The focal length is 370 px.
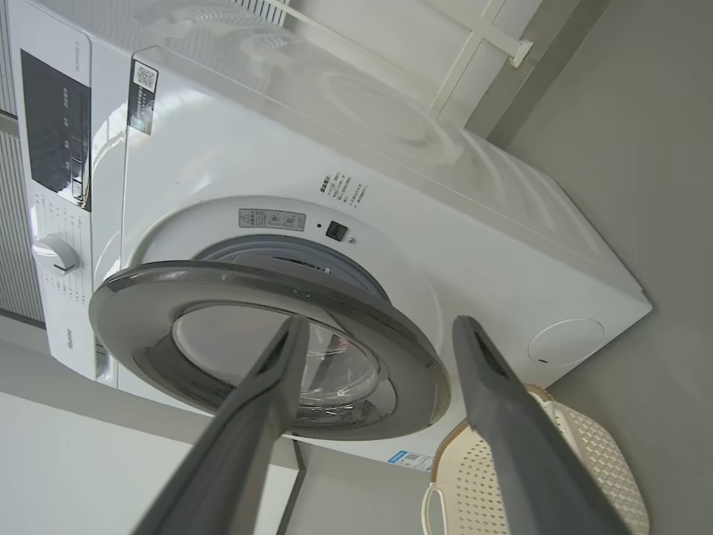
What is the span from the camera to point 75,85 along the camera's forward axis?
371 millimetres

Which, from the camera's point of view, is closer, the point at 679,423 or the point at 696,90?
the point at 679,423

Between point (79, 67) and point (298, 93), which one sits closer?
point (79, 67)

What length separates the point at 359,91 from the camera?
618mm

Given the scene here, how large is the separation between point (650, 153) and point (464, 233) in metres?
0.476

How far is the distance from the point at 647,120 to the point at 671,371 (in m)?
0.487

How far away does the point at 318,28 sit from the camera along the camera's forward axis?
1.163 m

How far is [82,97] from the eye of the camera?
0.377 m

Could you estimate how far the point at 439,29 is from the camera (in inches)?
45.93

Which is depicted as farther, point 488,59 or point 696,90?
point 488,59

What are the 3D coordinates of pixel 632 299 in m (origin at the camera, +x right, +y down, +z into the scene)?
(0.387, 0.045, 0.492)

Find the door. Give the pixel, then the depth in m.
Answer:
(414,348), 0.399 m

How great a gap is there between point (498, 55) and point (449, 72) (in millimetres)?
164

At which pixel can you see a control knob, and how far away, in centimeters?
(54, 252), 47.5 centimeters

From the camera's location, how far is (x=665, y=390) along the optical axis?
0.461 meters

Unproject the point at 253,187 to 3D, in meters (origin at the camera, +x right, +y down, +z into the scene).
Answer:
(-0.117, -0.090, 0.425)

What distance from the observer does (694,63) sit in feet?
2.037

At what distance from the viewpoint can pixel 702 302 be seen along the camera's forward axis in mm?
460

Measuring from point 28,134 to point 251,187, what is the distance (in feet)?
0.812
